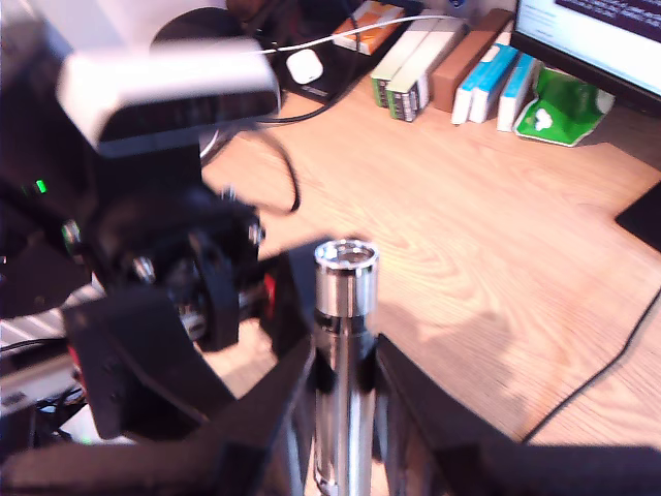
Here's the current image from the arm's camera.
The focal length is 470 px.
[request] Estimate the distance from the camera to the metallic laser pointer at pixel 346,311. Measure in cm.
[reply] 11.9cm
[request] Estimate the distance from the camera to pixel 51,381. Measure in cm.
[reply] 16.7cm
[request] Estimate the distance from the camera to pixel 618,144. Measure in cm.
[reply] 53.7cm
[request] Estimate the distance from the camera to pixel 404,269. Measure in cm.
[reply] 50.7cm
